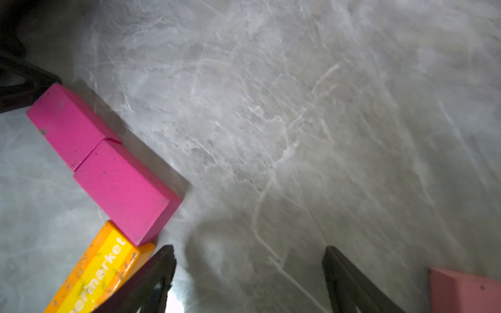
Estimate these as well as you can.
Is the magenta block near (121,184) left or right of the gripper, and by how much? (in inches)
Roughly 3.0 inches to the left.

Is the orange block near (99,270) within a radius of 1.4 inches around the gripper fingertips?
no

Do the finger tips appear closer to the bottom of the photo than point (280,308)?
No.

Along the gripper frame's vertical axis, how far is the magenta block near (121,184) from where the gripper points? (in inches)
Go 1.1 inches up.

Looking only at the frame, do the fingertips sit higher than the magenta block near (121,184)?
No.

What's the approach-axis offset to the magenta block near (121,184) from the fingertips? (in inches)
I'd say 0.9 inches.

